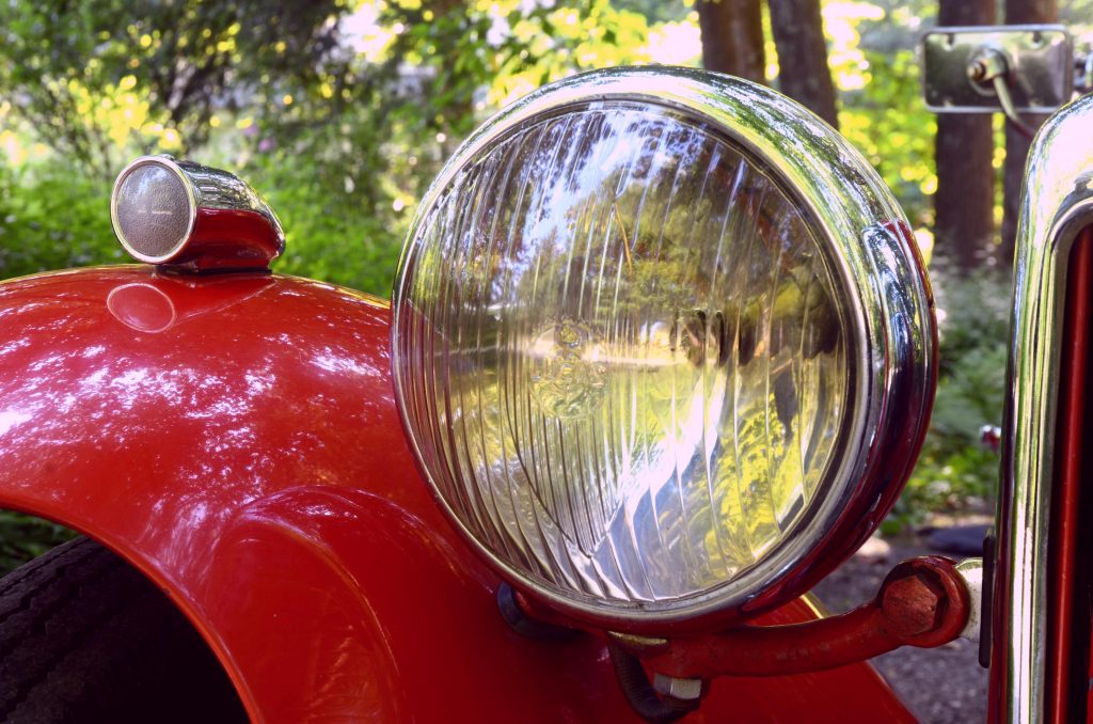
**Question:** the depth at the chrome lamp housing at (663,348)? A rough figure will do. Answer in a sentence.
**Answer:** The depth is 702 mm.

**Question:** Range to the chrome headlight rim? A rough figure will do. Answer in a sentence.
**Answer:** It's about 613 mm away.

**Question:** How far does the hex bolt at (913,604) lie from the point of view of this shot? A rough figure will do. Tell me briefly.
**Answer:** Close to 661 mm.

